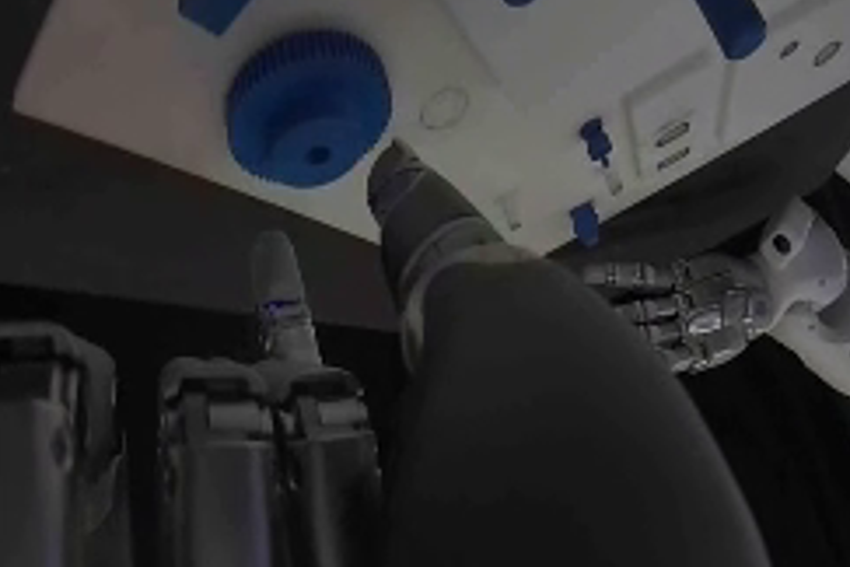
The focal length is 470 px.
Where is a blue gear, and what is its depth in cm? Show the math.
Pixel: (306, 106)
Opposite edges: (307, 33), (307, 187)
Span in pixels = 187 - 33 = 154 px
True span ≈ 4.9 cm
Depth = focal length · true span / span in pixels = 470 · 4.9 / 154 = 15.0 cm
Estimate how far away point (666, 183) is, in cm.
35.5
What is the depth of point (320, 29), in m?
0.140
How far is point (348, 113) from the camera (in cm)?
15.1
